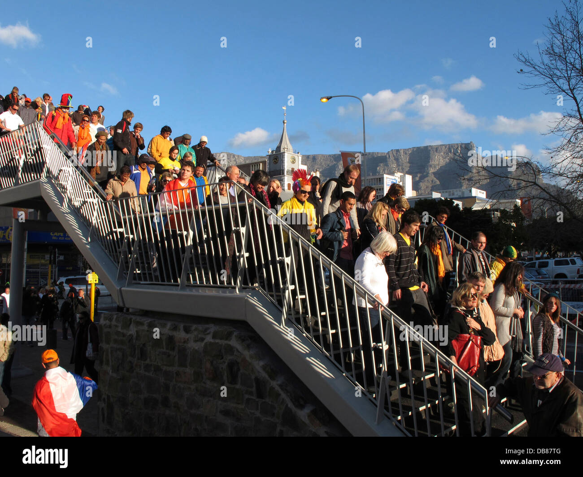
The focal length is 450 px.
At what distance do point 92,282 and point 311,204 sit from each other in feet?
41.1

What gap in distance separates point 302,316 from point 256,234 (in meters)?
1.15

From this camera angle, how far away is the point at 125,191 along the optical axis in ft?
25.5

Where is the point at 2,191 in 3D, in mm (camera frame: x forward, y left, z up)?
(9445, 6062, 995)

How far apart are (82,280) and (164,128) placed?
2029 cm

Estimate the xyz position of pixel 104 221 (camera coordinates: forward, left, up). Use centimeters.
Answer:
(725, 300, 27)

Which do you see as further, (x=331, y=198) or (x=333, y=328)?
(x=331, y=198)

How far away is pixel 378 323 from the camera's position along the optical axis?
176 inches

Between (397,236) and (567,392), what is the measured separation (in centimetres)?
248

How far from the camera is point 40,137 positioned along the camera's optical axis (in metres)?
8.48

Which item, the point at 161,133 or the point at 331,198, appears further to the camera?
the point at 161,133

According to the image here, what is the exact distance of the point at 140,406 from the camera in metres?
6.10

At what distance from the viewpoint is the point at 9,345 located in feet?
28.3

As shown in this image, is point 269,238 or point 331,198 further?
point 331,198

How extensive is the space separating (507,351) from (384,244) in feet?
7.15

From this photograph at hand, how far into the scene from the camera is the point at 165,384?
5.81 meters

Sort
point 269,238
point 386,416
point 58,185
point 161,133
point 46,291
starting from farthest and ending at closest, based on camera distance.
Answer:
point 46,291
point 161,133
point 58,185
point 269,238
point 386,416

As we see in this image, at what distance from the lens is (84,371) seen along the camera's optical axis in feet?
35.2

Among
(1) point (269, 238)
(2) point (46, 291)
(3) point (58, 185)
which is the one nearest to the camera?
(1) point (269, 238)

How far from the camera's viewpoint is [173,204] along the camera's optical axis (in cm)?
615

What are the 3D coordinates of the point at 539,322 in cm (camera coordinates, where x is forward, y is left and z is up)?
(558, -307, -104)

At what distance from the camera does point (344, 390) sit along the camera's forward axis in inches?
161

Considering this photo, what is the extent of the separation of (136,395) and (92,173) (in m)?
5.04
